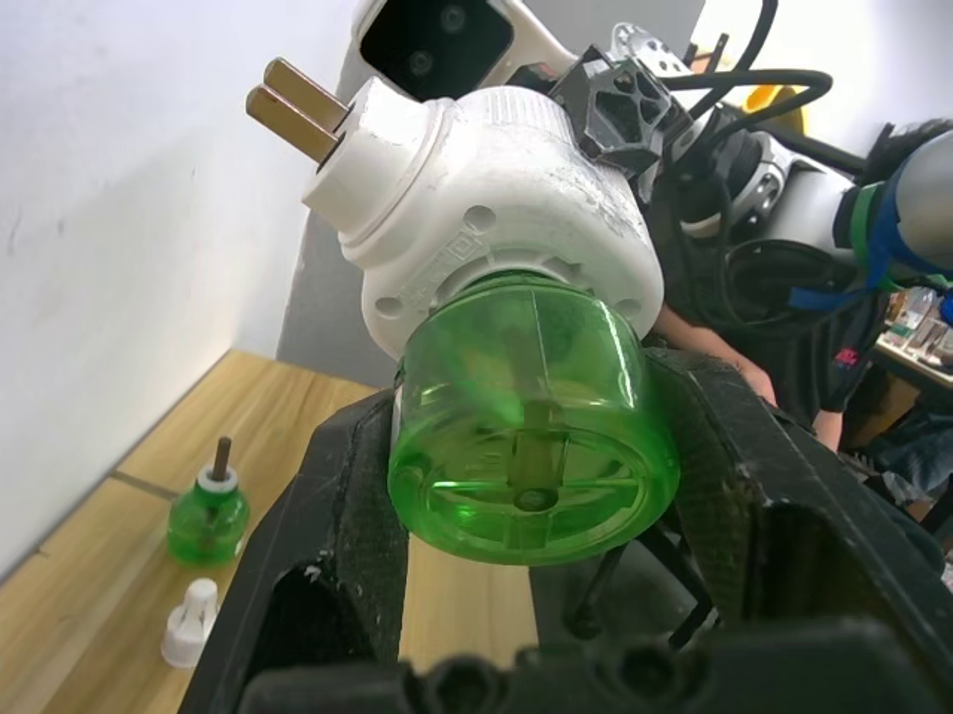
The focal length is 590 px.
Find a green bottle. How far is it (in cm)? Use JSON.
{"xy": [533, 449], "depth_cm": 8.3}
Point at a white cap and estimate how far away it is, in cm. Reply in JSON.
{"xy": [189, 624], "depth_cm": 28.7}
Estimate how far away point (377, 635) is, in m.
0.07
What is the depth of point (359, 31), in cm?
19.6
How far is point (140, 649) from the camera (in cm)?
29.4
